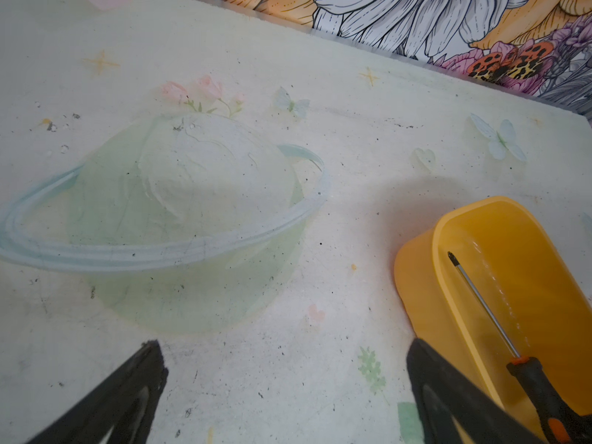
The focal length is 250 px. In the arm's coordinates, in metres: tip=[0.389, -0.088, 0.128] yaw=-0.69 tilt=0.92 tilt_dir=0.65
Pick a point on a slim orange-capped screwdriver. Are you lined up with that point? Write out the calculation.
Slim orange-capped screwdriver: at (532, 380)
Where the gripper would land, going straight down: (243, 346)
Gap right in the picture ~ 0.254 m
Gap up in the picture ~ -0.029 m
Picture right, in the arm's axes = (cos(yaw), sin(yaw)) = (cos(-0.69), sin(-0.69)) = (0.771, -0.637)
Picture up, in the arm's axes = (-sin(yaw), cos(yaw)) = (0.637, 0.771)
Move = gap right * picture right + gap up * picture up = 0.254 * (0.771, -0.637) + (-0.029) * (0.637, 0.771) = (0.177, -0.184) m
Target = tip + move = (0.389, -0.088) + (0.177, -0.184) = (0.566, -0.272) m
Distance to move = sqrt(0.177**2 + (-0.184)**2) = 0.255 m
Lined up (within 0.02 m)? 0.255 >= 0.02, so no
